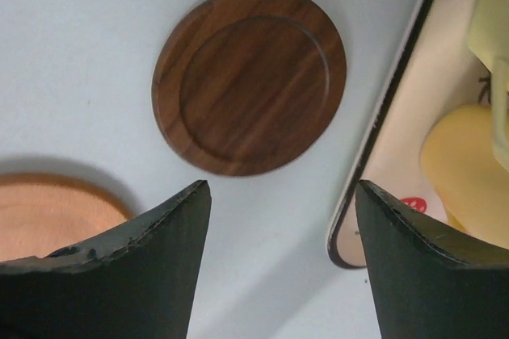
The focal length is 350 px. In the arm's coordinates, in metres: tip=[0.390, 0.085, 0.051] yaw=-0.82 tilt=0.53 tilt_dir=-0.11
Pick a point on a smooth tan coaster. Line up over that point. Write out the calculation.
Smooth tan coaster: pixel (12, 217)
Going straight down, the gripper lands at: (257, 151)
Offset right in the picture ≈ -0.107 m
Offset up in the picture ≈ -0.007 m
Picture right, in the arm's axes = (cos(yaw), sin(yaw)) = (cos(-0.82), sin(-0.82)) = (0.682, -0.731)
Picture up, in the arm's axes = (-sin(yaw), cos(yaw)) = (0.731, 0.682)
Move = offset right × picture right + offset up × picture up = -0.107 × (0.682, -0.731) + (-0.007) × (0.731, 0.682) = (-0.078, 0.073) m
Target = tip + move = (0.390, 0.085) + (-0.078, 0.073) = (0.312, 0.158) m
Distance to move = √((-0.078)² + 0.073²) = 0.107 m
Lined up before the move (within 0.02 m)? 0.107 ≥ 0.02, so no
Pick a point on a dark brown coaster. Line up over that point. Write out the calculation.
Dark brown coaster: pixel (250, 73)
Going straight down, the gripper lands at: (257, 151)
Offset right in the picture ≈ -0.002 m
Offset up in the picture ≈ 0.042 m
Picture right, in the arm's axes = (cos(yaw), sin(yaw)) = (cos(-0.82), sin(-0.82)) = (0.682, -0.731)
Picture up, in the arm's axes = (-sin(yaw), cos(yaw)) = (0.731, 0.682)
Move = offset right × picture right + offset up × picture up = -0.002 × (0.682, -0.731) + 0.042 × (0.731, 0.682) = (0.029, 0.030) m
Target = tip + move = (0.390, 0.085) + (0.029, 0.030) = (0.419, 0.115) m
Distance to move = √(0.029² + 0.030²) = 0.042 m
Lined up before the move (within 0.02 m)? 0.042 ≥ 0.02, so no
